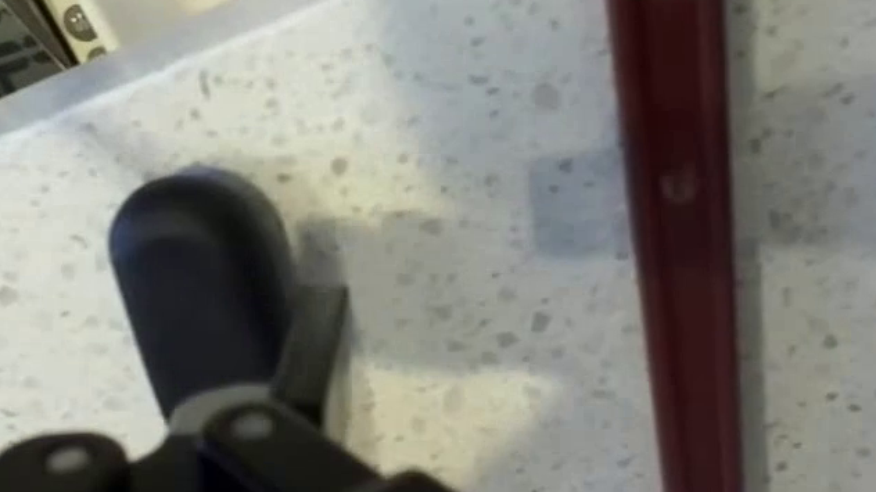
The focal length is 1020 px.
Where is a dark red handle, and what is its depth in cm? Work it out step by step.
Location: (679, 125)
Endpoints: (629, 199), (732, 190)
Size in the image = √((732 - 629)² + (199 - 190)²) = 103 px
Real size ≈ 1.9 cm
Depth = focal length · real size / size in the image = 1020 · 1.9 / 103 = 18.8 cm
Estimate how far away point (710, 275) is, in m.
0.192
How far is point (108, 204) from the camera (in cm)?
20.2
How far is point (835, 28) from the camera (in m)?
0.174
